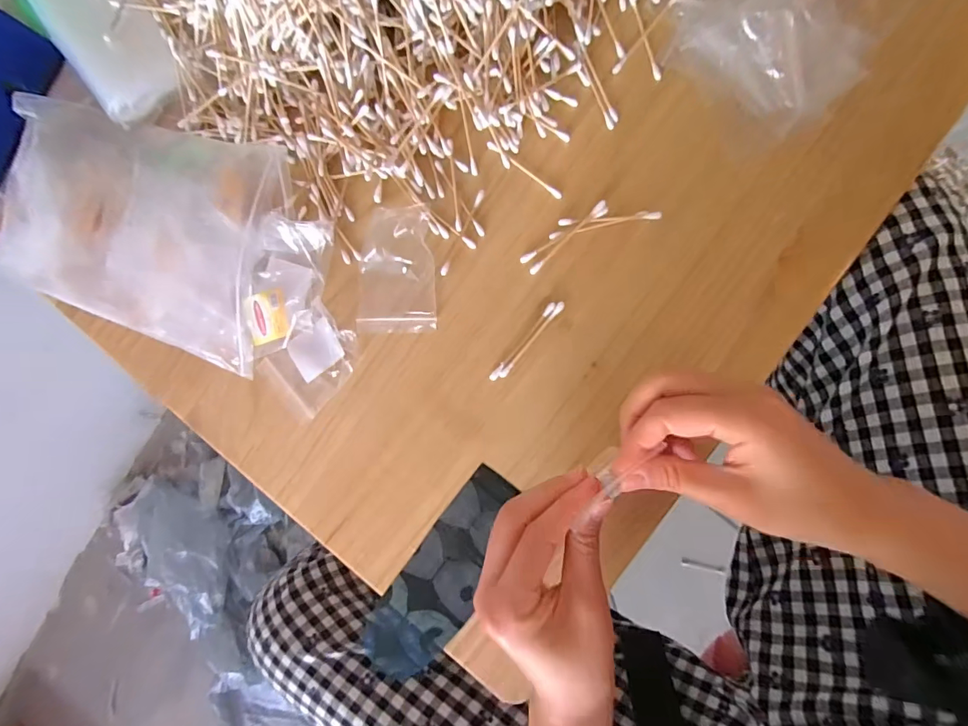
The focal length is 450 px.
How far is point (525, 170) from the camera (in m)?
0.339
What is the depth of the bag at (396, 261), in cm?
34.9
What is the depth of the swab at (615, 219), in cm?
32.6
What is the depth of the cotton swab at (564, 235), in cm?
33.1
